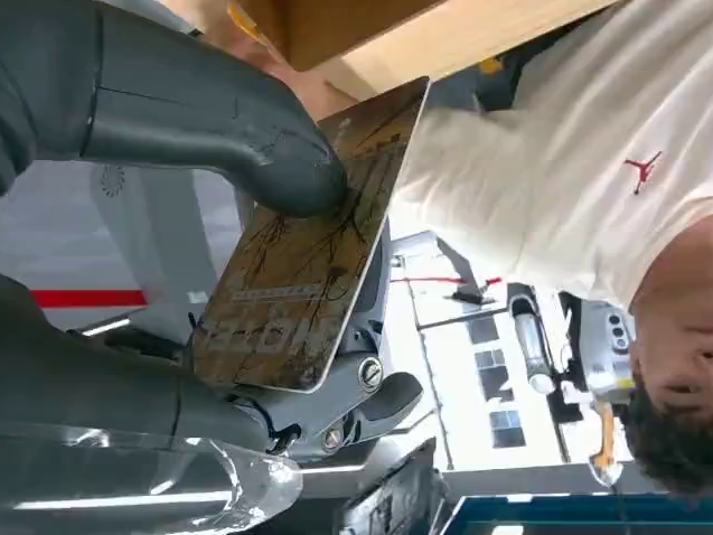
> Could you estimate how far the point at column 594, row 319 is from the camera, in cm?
169.8 cm
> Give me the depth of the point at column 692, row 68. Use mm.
545 mm
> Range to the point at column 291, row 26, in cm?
27.9 cm
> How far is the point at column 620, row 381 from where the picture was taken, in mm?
1653 mm
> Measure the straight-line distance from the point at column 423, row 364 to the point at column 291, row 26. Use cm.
516.7 cm
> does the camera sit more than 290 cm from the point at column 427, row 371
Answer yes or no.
Yes
